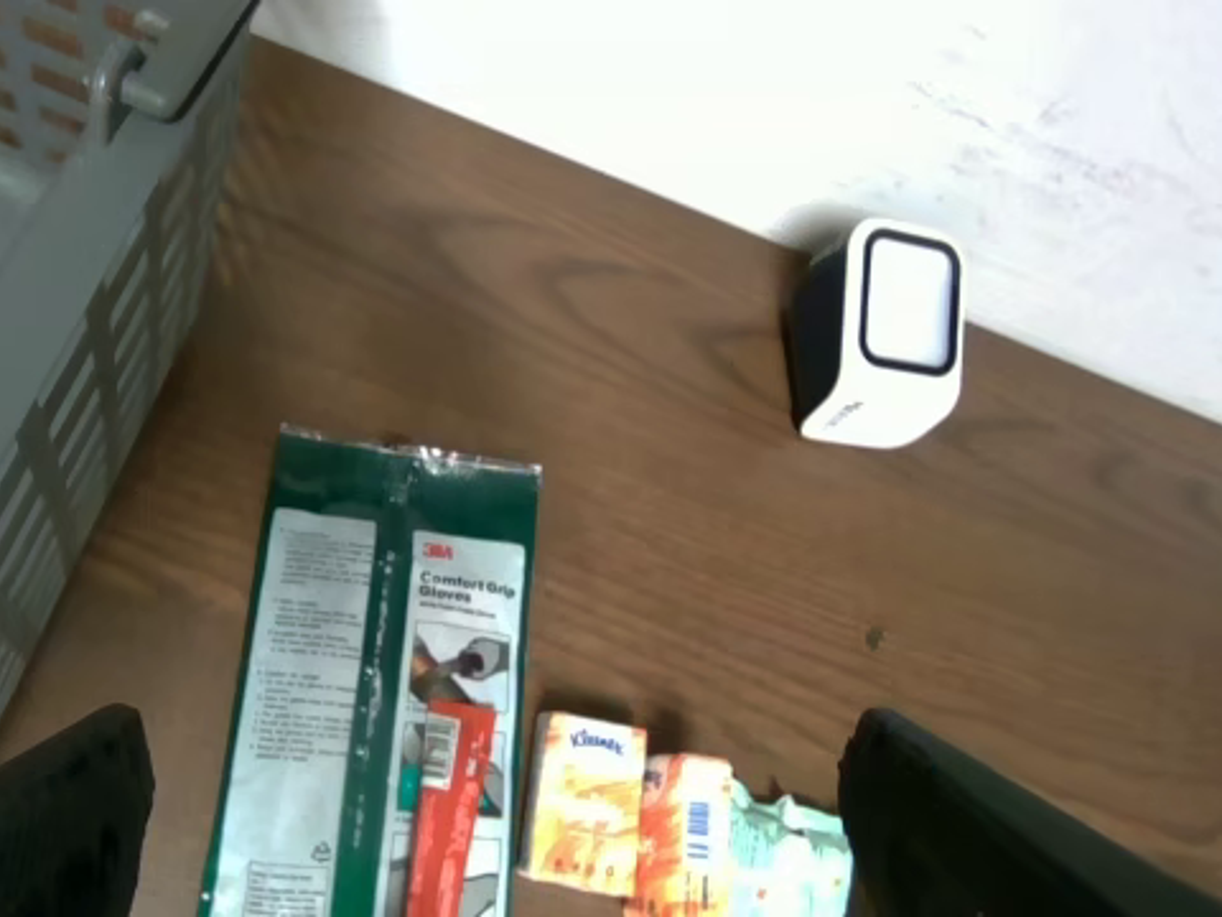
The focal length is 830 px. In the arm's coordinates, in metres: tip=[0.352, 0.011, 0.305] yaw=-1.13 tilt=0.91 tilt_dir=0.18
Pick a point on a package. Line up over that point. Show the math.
Package: at (581, 806)
Where the gripper would land: (270, 799)
Offset right in the image: about 0.139 m
Offset up in the image: about -0.001 m
Image right, in the arm's axes = (cos(yaw), sin(yaw)) = (cos(-1.13), sin(-1.13)) = (0.427, -0.904)
Image up, in the arm's axes = (-sin(yaw), cos(yaw)) = (0.904, 0.427)
Move = offset right * image right + offset up * image up = 0.139 * (0.427, -0.904) + (-0.001) * (0.904, 0.427) = (0.058, -0.126) m
Goal = tip + move = (0.352, 0.011) + (0.058, -0.126) = (0.410, -0.115) m
Length of the move = sqrt(0.058^2 + (-0.126)^2) = 0.139 m
Already lined up (within 0.02 m)? 0.139 >= 0.02, so no
